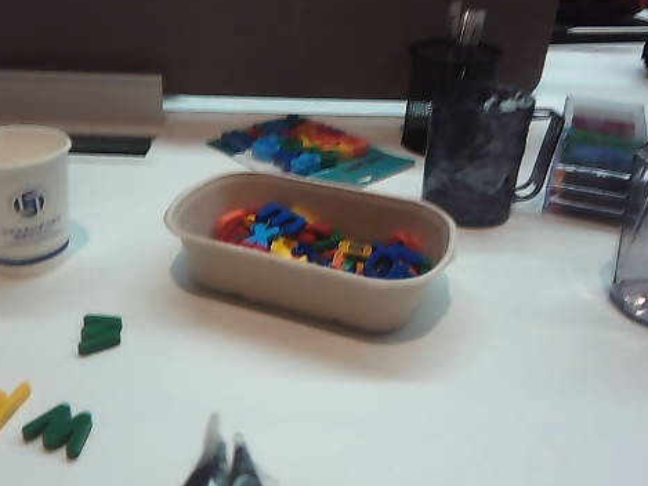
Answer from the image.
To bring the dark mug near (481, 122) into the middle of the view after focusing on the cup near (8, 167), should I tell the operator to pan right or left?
Right.
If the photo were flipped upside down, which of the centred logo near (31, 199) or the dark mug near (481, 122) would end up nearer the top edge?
The centred logo.
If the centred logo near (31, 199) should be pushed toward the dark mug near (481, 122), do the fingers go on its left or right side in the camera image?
Left.
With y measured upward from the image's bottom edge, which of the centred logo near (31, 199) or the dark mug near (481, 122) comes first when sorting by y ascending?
The centred logo.
